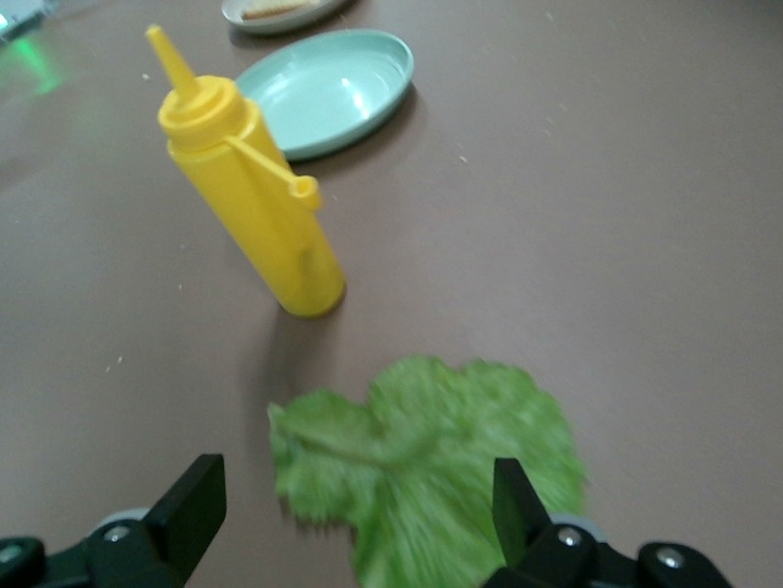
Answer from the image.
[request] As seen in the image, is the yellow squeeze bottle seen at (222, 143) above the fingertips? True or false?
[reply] True.
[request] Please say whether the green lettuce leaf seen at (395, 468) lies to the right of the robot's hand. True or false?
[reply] True.
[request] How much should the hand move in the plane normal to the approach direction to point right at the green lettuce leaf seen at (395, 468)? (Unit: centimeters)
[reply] The sideways and vertical offset from the gripper's axis to the green lettuce leaf seen at (395, 468) is 1.2 cm to the right and 3.1 cm down.
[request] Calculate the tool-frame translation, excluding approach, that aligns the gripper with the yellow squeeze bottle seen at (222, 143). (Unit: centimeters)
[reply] Move 6.5 cm to the left and 12.1 cm up.
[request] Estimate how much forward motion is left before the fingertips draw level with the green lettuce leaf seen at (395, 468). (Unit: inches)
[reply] The green lettuce leaf seen at (395, 468): 2.4 in.
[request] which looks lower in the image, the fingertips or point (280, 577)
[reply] In the image, point (280, 577) appears lower than the fingertips.
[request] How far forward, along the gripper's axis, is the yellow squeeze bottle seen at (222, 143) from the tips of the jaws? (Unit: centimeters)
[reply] Approximately 6.0 cm.
